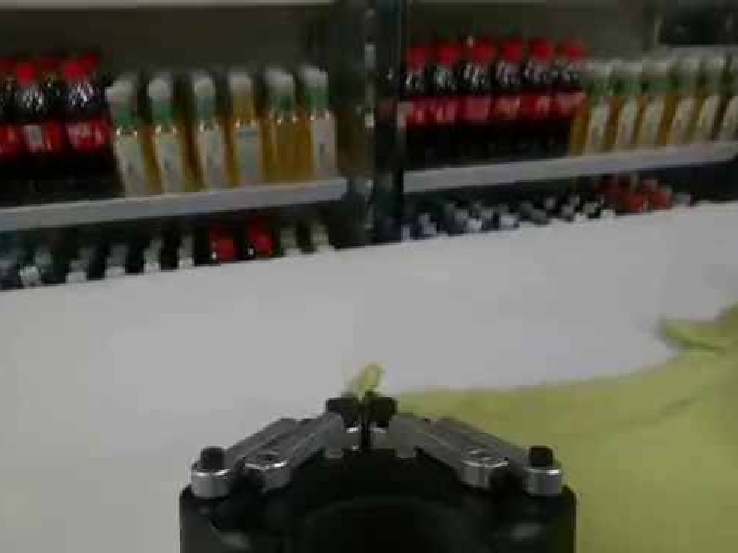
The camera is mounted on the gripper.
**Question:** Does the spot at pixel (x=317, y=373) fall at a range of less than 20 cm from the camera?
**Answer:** No.

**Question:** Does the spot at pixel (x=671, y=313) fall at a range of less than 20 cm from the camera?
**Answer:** No.

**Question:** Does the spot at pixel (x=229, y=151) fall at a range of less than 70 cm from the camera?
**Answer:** No.

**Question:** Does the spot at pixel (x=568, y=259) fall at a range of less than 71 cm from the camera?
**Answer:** Yes.

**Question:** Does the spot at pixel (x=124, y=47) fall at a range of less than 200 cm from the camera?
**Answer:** Yes.

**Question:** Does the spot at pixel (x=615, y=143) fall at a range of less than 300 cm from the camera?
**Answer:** Yes.

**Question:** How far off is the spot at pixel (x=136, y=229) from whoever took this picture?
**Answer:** 112.6 cm or so.

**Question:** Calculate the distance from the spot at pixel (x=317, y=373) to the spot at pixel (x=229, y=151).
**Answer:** Best guess: 72.4 cm.

